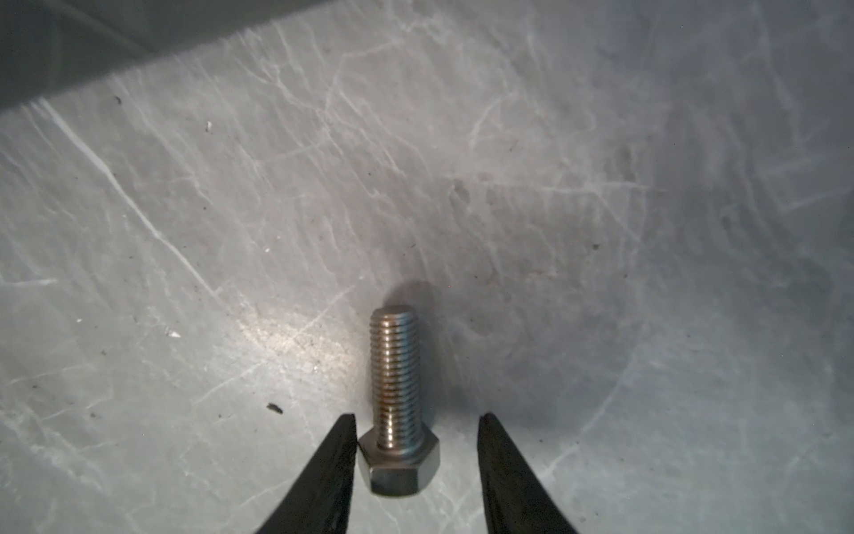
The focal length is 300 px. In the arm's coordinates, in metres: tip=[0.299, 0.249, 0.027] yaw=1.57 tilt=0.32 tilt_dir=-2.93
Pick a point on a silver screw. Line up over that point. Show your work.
Silver screw: pixel (398, 459)
Spot straight below the gripper: (414, 430)
Gap right in the image ≈ -0.004 m
Gap up in the image ≈ -0.004 m
Image right, in the arm's axes = (cos(yaw), sin(yaw)) = (cos(1.57), sin(1.57)) = (0.001, 1.000)
Image up, in the arm's axes = (-sin(yaw), cos(yaw)) = (-1.000, 0.001)
Move = gap right * image right + gap up * image up = -0.004 * (0.001, 1.000) + (-0.004) * (-1.000, 0.001) = (0.004, -0.004) m
New position = tip + move = (0.299, 0.249) + (0.004, -0.004) = (0.303, 0.245) m
Length of the move = sqrt(0.004^2 + (-0.004)^2) = 0.006 m
Lined up already (within 0.02 m)? 0.006 < 0.02, so yes
